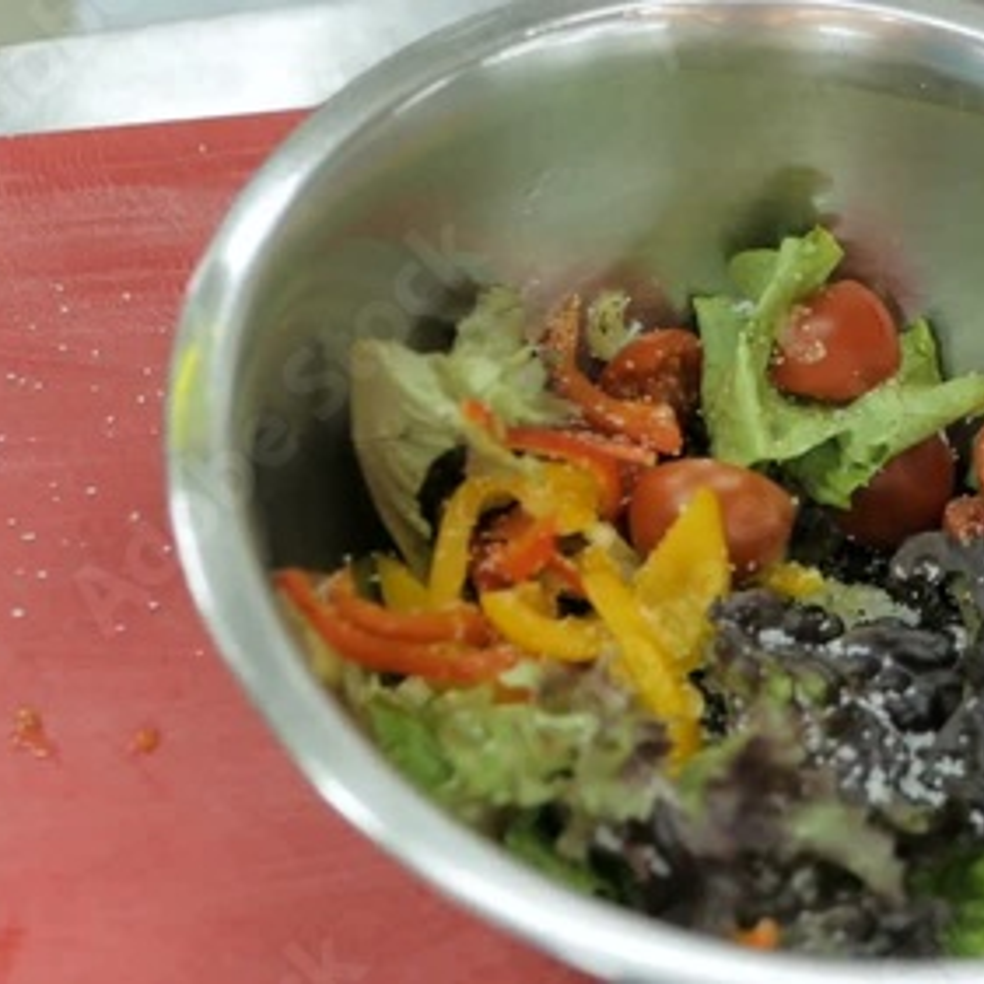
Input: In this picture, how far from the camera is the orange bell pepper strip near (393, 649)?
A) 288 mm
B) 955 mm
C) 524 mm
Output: C
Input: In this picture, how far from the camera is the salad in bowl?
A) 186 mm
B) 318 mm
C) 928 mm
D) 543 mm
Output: D
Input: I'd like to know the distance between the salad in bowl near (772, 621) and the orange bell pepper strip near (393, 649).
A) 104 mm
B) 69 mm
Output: B
